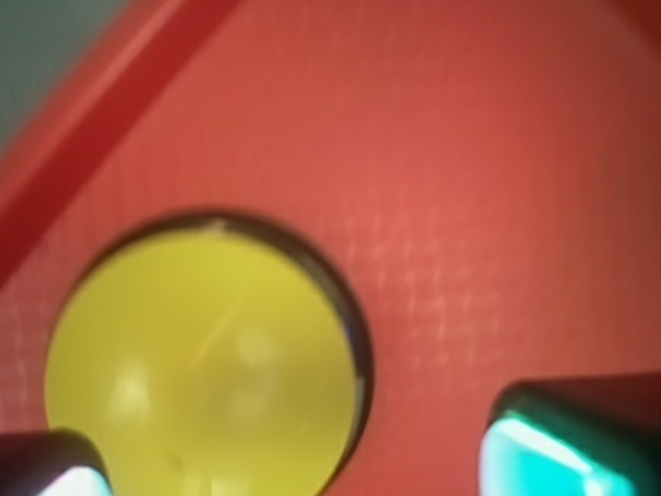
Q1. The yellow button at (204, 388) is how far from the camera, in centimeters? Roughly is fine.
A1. 11 cm

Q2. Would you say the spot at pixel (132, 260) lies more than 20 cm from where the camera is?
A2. nope

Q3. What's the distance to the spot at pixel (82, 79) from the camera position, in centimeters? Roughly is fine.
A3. 13 cm

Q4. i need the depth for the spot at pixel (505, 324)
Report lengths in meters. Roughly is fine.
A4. 0.15 m

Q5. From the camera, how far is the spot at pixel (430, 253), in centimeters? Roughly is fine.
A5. 15 cm

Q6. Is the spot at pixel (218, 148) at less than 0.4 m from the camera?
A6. yep

